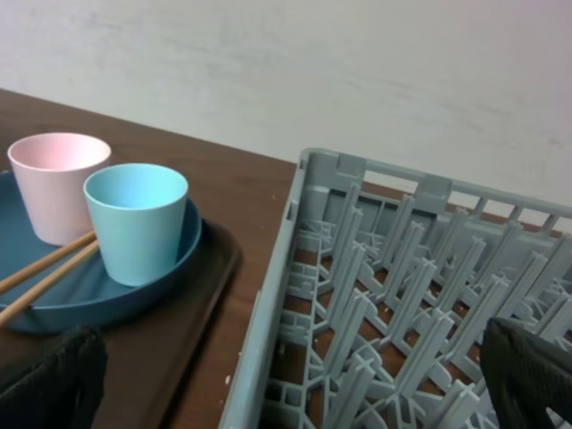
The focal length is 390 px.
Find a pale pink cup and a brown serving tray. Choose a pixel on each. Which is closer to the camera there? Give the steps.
Pale pink cup: at (55, 159), depth: about 33.7 cm
Brown serving tray: at (153, 341), depth: about 28.3 cm
Depths: 28.3 < 33.7
Closer: brown serving tray
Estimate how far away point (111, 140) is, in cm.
56.1
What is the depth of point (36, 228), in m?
0.335
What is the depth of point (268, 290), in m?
0.212
